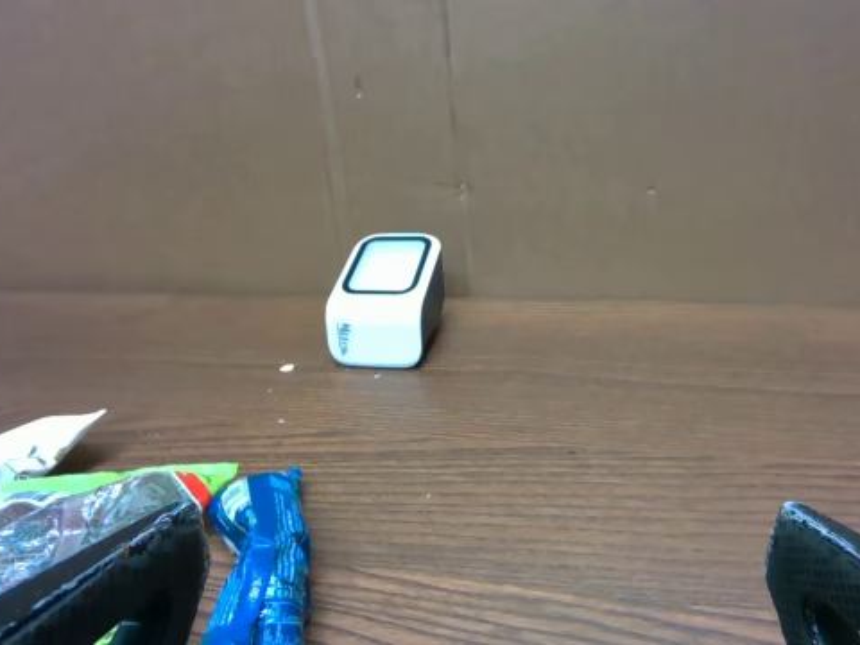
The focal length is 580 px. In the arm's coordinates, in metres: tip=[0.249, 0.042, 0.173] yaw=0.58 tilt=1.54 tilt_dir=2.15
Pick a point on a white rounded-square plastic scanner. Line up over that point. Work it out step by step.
White rounded-square plastic scanner: pixel (384, 305)
Going straight down, the gripper lands: below the image
Offset right in the image: about -0.099 m
Offset up in the image: about 0.393 m
Image right, in the arm's axes = (cos(yaw), sin(yaw)) = (cos(0.58), sin(0.58)) = (0.836, 0.548)
Image up, in the arm's axes = (-sin(yaw), cos(yaw)) = (-0.548, 0.836)
Move = offset right * image right + offset up * image up = -0.099 * (0.836, 0.548) + 0.393 * (-0.548, 0.836) = (-0.298, 0.274) m
Goal = tip + move = (0.249, 0.042) + (-0.298, 0.274) = (-0.049, 0.316) m
Length of the move = sqrt((-0.298)^2 + 0.274^2) = 0.405 m
Lined up to begin with (within 0.02 m)? 0.405 >= 0.02, so no
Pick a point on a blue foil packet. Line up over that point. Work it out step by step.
Blue foil packet: pixel (260, 615)
Going straight down, the gripper lands: below the image
Offset right in the image: about -0.108 m
Offset up in the image: about 0.100 m
Image right, in the arm's axes = (cos(yaw), sin(yaw)) = (cos(0.58), sin(0.58)) = (0.836, 0.548)
Image up, in the arm's axes = (-sin(yaw), cos(yaw)) = (-0.548, 0.836)
Move = offset right * image right + offset up * image up = -0.108 * (0.836, 0.548) + 0.100 * (-0.548, 0.836) = (-0.145, 0.024) m
Goal = tip + move = (0.249, 0.042) + (-0.145, 0.024) = (0.104, 0.066) m
Length of the move = sqrt((-0.145)^2 + 0.024^2) = 0.147 m
Lined up to begin with (within 0.02 m)? 0.147 >= 0.02, so no
